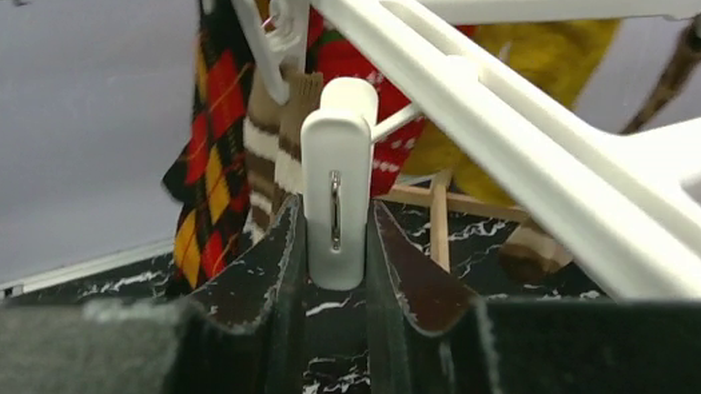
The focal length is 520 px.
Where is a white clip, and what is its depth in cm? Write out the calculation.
Pixel: (337, 164)
Edges: (303, 180), (370, 186)
Span in pixels = sqrt((370 - 303)**2 + (186 - 180)**2) = 67 px
True span ~ 1.5 cm
Depth = focal length * true span / span in pixels = 520 * 1.5 / 67 = 11.6 cm
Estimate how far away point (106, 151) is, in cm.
59.4
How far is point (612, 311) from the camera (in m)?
0.03
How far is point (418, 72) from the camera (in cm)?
11.4
